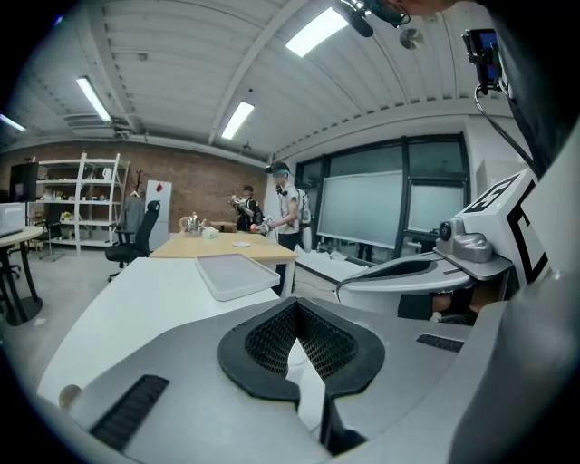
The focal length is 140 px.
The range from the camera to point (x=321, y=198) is 2.90 m.
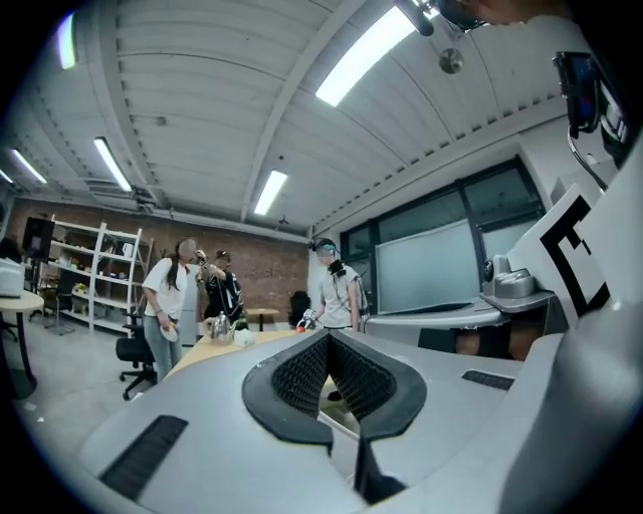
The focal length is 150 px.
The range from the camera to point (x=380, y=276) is 2.63 m.
